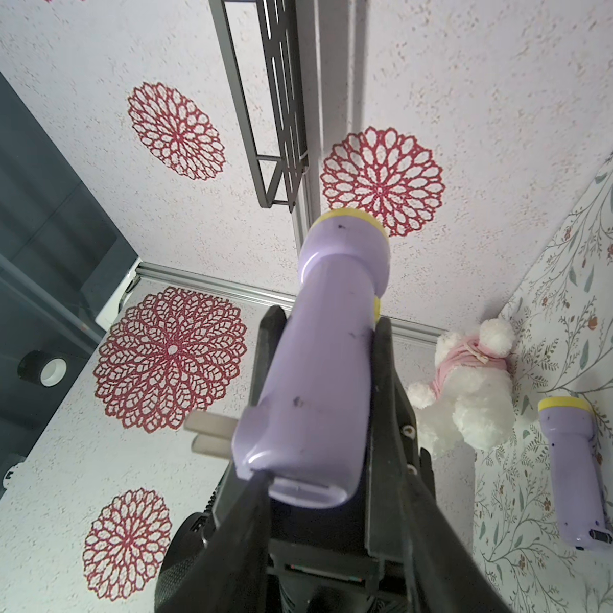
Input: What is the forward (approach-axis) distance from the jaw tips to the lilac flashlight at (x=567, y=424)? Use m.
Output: About 0.190 metres.
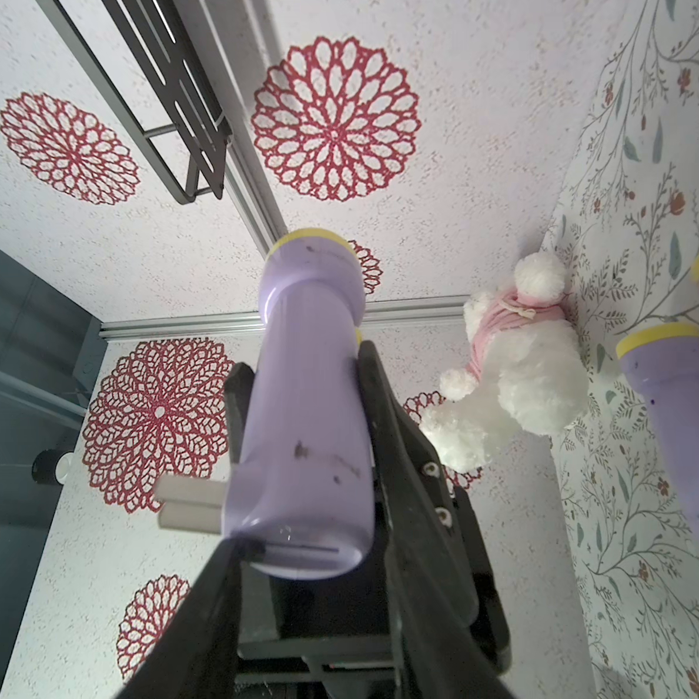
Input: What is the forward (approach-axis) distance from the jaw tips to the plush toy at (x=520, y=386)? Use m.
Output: About 0.244 metres.
